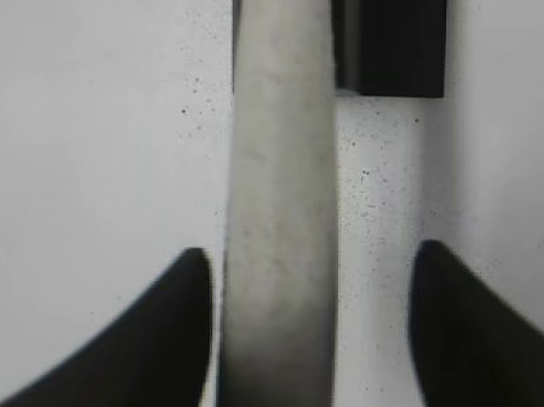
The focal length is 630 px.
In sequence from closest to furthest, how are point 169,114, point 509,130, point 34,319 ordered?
1. point 509,130
2. point 169,114
3. point 34,319

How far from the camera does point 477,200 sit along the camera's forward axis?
0.230 meters

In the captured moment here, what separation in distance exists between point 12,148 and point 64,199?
0.095ft

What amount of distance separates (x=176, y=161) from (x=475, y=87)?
0.116 m

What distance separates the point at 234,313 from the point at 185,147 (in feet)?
0.510

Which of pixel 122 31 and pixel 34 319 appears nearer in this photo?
pixel 122 31

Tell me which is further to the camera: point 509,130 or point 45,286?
point 45,286

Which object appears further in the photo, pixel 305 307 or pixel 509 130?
pixel 509 130

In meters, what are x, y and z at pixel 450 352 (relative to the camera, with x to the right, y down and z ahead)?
(0.029, 0.024, 0.103)

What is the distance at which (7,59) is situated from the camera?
25.2 cm

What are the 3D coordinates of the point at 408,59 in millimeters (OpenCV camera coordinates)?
(49, -52, 223)

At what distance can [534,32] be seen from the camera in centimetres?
21.7

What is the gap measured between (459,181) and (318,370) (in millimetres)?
150

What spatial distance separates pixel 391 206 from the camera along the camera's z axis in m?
0.236

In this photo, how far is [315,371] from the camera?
98mm

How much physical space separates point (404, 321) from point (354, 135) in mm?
74

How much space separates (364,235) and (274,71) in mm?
153

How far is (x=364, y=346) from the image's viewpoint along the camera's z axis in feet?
0.808

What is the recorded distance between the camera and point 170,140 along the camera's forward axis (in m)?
0.246

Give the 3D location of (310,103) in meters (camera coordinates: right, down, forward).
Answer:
(0.006, -0.015, 0.095)

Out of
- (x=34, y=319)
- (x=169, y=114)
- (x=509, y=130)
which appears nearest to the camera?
(x=509, y=130)

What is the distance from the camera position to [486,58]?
221mm

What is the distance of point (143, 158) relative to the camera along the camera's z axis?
24.9 centimetres
